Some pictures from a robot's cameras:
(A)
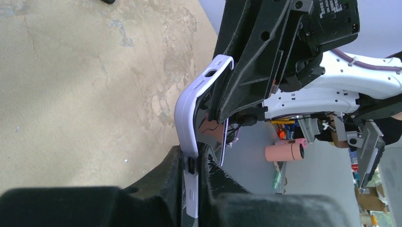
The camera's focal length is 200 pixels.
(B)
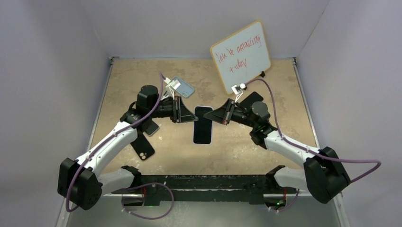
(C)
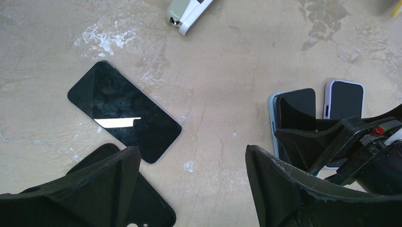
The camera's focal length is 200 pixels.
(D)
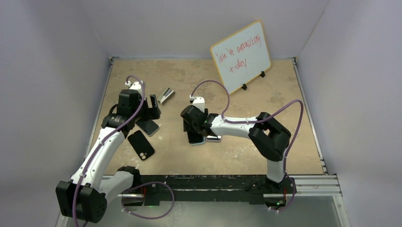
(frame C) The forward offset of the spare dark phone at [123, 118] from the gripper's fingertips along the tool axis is 10 cm.
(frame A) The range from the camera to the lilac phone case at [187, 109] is 11 cm.
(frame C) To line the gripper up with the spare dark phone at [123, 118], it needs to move 10 cm to the left.
